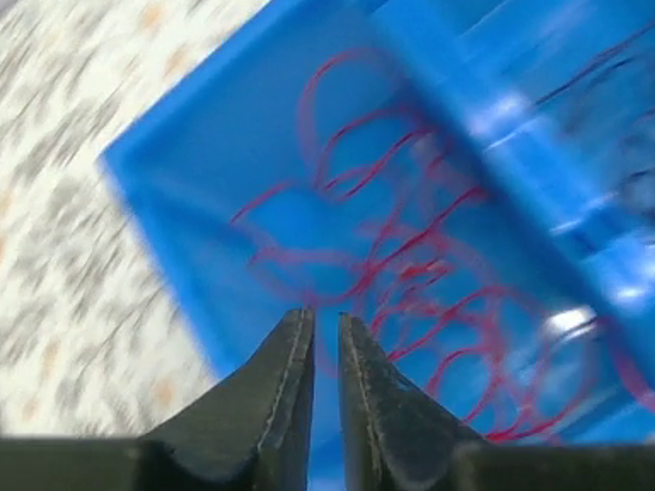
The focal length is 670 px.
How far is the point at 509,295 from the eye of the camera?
33.7 cm

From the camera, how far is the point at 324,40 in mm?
320

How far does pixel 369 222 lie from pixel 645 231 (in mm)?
141

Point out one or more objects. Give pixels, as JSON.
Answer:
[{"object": "red cables", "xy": [447, 295]}]

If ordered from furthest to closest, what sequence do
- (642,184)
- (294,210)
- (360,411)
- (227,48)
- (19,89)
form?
(19,89)
(294,210)
(642,184)
(227,48)
(360,411)

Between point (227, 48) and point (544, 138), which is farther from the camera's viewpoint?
point (227, 48)

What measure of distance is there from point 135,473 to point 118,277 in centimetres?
42.9

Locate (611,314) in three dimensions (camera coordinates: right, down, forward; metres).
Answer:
(0.098, 0.024, 0.229)

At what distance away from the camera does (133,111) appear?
0.468m

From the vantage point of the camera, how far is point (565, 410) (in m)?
0.318

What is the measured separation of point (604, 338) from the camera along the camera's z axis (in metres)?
0.310

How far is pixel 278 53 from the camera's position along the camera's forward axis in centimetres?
31.3

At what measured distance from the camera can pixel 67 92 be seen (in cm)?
49.9

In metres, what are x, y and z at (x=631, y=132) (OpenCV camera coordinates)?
(0.153, -0.057, 0.333)

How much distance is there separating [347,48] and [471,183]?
9.6cm

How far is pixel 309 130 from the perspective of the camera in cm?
37.3

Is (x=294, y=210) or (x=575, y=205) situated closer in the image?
(x=575, y=205)

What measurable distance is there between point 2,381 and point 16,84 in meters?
0.229
